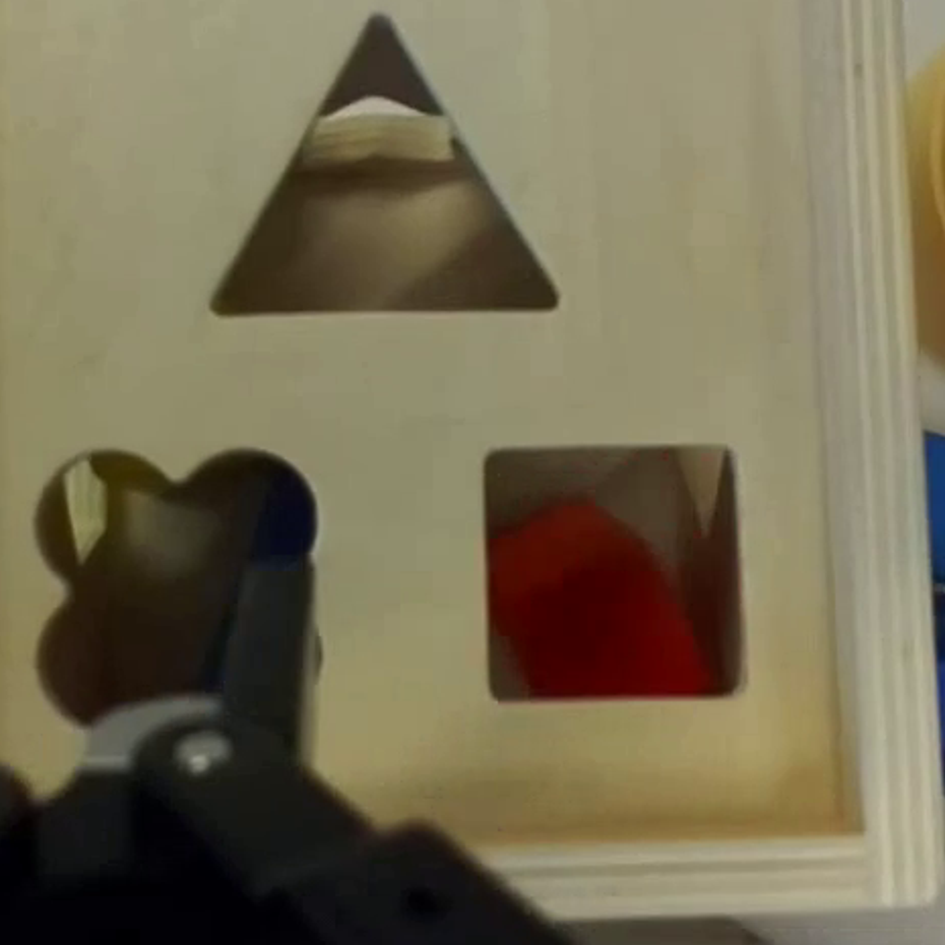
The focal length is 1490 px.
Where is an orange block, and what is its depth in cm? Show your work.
Location: (596, 606)
Endpoints: (540, 511), (626, 698)
Span in pixels = sqrt((626 - 540)^2 + (698 - 511)^2) = 206 px
Real span ≈ 2.9 cm
Distance = focal length * real span / span in pixels = 1490 * 2.9 / 206 = 21.0 cm
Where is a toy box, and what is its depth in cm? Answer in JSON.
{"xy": [84, 173], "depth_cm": 20.7}
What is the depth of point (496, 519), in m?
0.210
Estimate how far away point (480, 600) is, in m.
0.202
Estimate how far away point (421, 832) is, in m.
0.101
